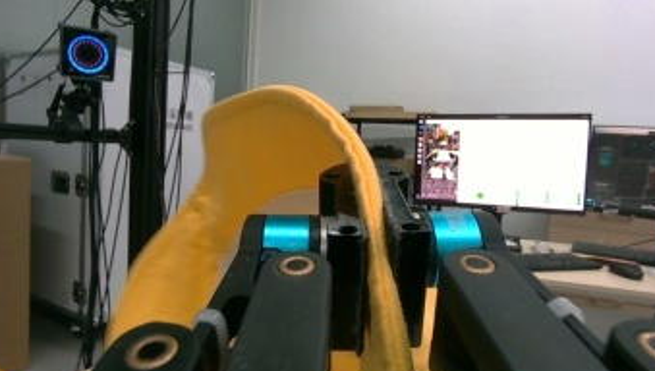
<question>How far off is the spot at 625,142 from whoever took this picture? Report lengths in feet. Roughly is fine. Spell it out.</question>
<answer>five feet</answer>
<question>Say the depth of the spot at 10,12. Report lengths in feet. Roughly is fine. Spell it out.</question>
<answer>seven feet</answer>
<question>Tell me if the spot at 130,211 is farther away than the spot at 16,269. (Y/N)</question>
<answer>N</answer>
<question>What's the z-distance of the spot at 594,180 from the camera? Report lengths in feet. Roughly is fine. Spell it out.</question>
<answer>five feet</answer>
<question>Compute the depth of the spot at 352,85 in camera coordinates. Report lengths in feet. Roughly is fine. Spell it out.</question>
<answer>eleven feet</answer>
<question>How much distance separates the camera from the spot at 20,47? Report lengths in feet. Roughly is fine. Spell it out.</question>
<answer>eight feet</answer>
